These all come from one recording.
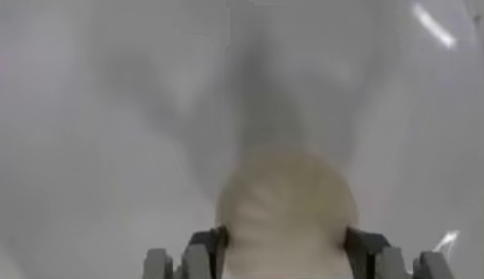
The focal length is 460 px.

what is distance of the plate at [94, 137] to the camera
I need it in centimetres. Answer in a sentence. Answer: Its depth is about 26.9 cm.
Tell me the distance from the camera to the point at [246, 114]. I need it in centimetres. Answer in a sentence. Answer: I'd say 28.7 cm.
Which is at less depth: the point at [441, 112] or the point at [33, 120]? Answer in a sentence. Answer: The point at [33, 120] is closer.
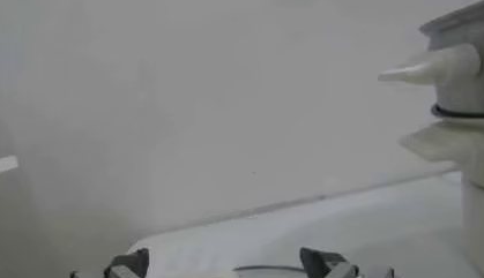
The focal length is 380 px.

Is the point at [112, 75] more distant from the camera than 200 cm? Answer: no
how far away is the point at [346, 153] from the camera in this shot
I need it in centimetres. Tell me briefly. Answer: About 65.3 cm.
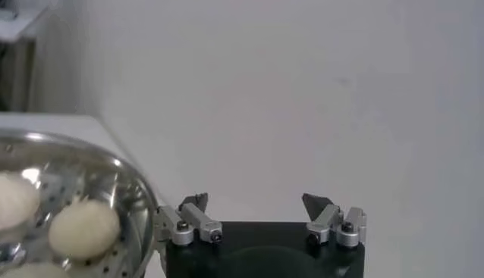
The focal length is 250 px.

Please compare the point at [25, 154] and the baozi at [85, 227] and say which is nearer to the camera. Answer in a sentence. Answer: That's the baozi at [85, 227].
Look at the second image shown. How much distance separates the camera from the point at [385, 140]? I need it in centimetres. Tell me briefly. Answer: Estimated at 64.3 cm.
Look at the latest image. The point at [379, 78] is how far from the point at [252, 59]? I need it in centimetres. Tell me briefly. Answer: Roughly 22.4 cm in a straight line.
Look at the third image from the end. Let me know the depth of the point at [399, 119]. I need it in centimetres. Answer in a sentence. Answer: It's 30.3 cm away.
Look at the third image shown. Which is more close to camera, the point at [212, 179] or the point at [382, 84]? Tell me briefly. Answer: Looks like the point at [382, 84].
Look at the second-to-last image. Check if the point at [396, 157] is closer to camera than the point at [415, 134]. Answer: no
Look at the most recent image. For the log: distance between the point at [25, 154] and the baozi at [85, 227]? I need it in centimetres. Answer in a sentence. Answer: It comes to 15.7 cm.
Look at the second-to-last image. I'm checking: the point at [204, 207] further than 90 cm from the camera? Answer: no
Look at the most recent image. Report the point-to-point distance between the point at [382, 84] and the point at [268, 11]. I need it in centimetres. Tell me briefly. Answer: Estimated: 23.0 cm.
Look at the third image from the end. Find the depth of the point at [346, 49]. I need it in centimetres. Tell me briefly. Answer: Roughly 29.4 cm from the viewpoint.
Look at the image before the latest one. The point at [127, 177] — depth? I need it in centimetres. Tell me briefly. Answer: Somewhere near 70.7 cm.
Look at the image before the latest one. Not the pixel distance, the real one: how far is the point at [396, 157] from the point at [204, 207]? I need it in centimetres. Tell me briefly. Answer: Around 33.8 cm.
